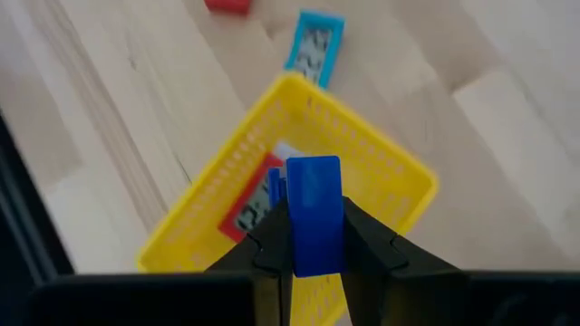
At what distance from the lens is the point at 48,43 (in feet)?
0.85

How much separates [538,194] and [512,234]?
3.4 cm

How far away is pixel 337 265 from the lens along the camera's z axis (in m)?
0.09

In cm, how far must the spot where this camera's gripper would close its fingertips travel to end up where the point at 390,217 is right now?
9.6

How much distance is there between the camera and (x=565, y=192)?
20.7 cm

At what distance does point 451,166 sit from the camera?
0.22 meters

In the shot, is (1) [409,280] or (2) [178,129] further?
(2) [178,129]

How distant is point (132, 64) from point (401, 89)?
222mm

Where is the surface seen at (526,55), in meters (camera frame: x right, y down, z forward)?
(0.178, -0.079, 0.219)

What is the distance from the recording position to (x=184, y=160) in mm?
237

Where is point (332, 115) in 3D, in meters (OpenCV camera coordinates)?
(0.027, -0.028, 0.181)

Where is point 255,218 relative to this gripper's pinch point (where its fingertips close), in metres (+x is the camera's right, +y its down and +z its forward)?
(-0.033, 0.019, 0.085)

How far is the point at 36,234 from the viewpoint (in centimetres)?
24.0

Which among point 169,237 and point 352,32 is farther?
point 352,32

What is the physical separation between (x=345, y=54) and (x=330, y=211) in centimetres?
17.9

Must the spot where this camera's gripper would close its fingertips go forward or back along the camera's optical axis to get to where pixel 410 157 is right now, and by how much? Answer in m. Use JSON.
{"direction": "forward", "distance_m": 0.055}

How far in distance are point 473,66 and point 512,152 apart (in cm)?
7.0

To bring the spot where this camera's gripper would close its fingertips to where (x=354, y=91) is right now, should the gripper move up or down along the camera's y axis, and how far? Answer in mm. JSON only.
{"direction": "up", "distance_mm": 73}

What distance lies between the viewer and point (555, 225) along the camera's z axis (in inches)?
8.10

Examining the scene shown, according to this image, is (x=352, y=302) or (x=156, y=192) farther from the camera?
(x=156, y=192)

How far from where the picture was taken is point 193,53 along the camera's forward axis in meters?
0.24

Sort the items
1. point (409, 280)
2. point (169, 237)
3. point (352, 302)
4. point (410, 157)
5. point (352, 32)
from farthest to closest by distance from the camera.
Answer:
point (352, 32) > point (169, 237) > point (410, 157) > point (352, 302) > point (409, 280)

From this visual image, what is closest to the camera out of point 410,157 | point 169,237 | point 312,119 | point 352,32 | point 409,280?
point 409,280

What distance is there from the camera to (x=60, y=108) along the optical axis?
0.25m

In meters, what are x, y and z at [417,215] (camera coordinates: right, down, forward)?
(0.070, 0.030, 0.160)

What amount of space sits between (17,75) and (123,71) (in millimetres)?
100

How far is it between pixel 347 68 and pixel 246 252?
198 mm
